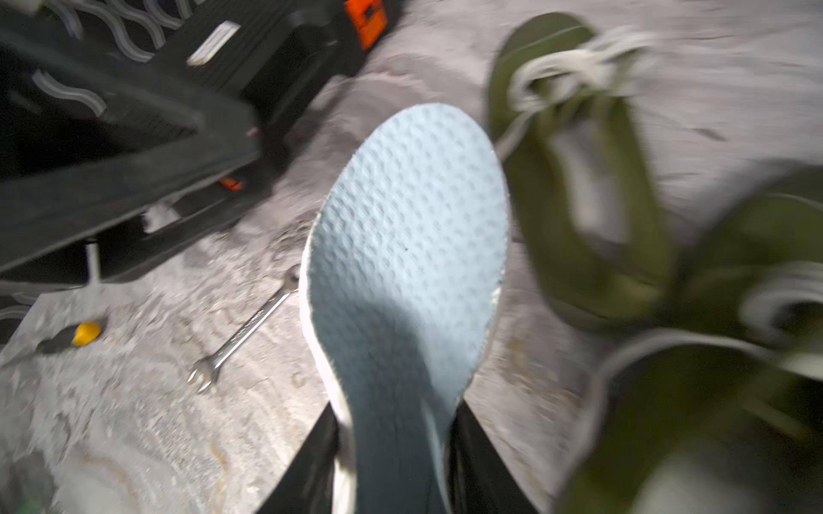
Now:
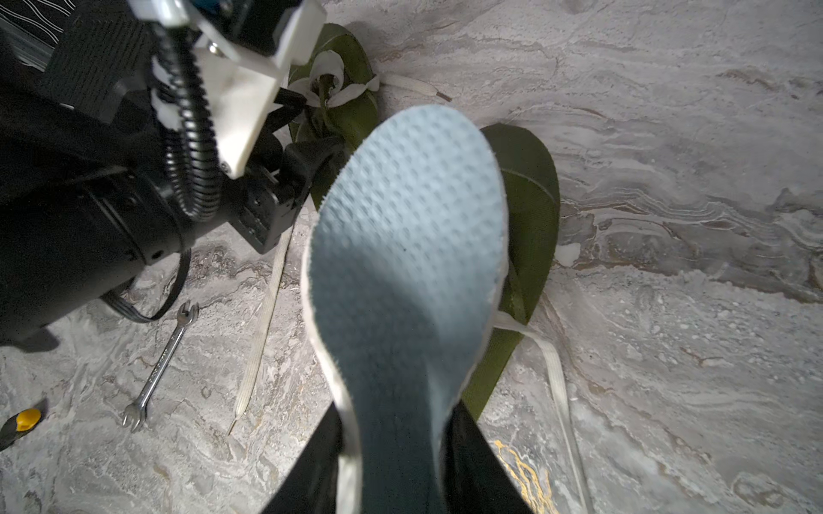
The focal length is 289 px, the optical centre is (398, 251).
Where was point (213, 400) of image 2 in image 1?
[305, 393]
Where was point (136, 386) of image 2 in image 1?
[213, 340]
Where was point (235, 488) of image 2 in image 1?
out of view
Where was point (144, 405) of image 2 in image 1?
[218, 367]
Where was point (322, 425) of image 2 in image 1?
on the gripper
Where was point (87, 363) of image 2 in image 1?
[163, 294]
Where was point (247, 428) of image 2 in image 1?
hidden
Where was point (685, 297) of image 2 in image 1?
out of view
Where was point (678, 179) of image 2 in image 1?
out of view
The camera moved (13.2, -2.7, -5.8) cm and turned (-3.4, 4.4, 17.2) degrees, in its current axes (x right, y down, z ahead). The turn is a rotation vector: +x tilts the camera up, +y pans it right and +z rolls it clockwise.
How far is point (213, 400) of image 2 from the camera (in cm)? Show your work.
Same point in image 1: (305, 393)
Lens distortion: small, but non-square pixels can throw off triangulation
Depth ≈ 30.1 cm
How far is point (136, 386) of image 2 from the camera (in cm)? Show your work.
Same point in image 1: (213, 340)
Lens distortion: small, but non-square pixels can throw off triangulation
Depth ≈ 33.9 cm
